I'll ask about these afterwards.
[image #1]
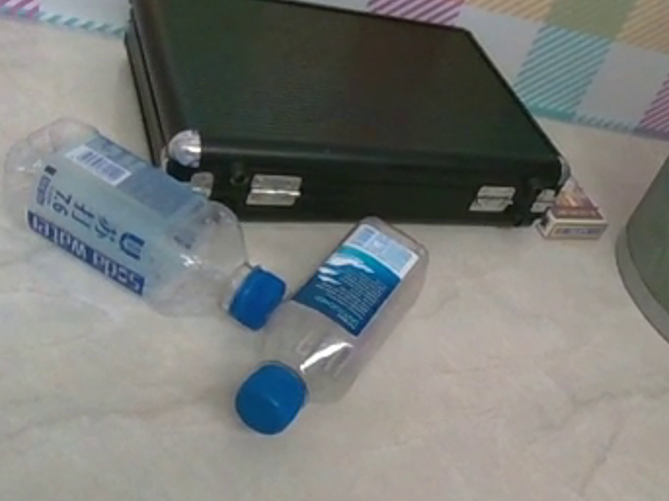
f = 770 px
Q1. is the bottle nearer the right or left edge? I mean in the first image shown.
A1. left

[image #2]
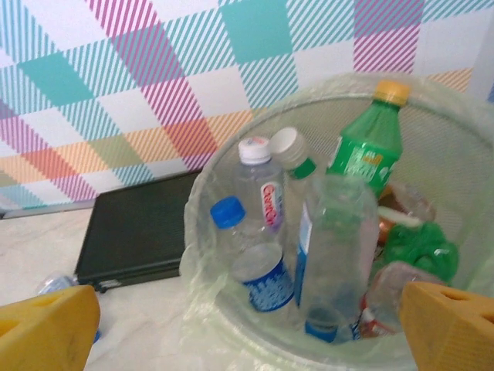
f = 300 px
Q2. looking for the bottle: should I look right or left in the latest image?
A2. right

